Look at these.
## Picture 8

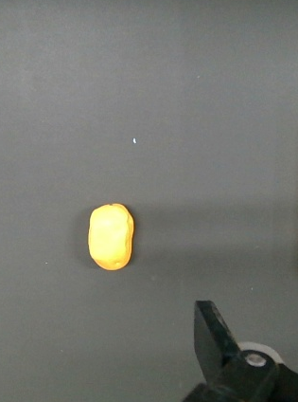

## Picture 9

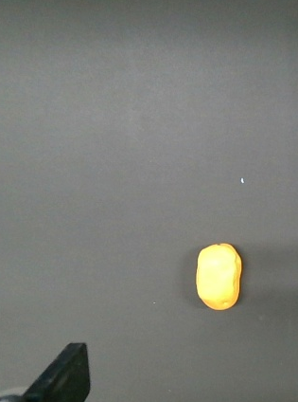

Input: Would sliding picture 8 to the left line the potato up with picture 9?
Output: no
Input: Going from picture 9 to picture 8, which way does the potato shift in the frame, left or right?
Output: left
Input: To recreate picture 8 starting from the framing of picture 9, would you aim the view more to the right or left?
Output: right
